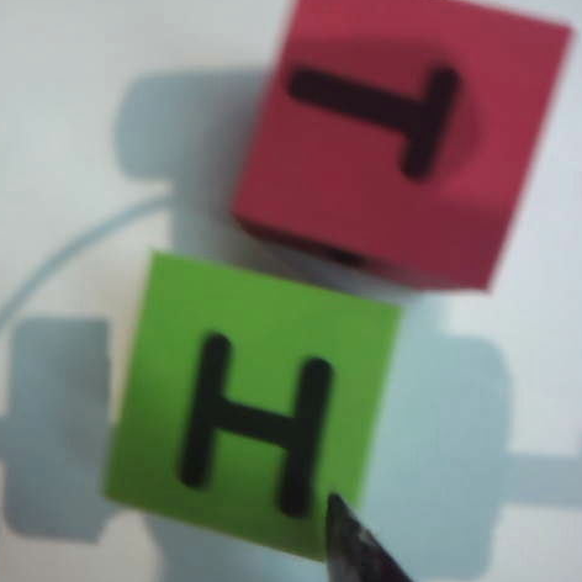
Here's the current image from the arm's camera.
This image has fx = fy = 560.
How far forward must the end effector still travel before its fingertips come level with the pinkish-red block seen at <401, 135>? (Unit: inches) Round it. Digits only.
2
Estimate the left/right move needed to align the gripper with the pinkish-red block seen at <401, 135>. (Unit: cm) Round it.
right 4
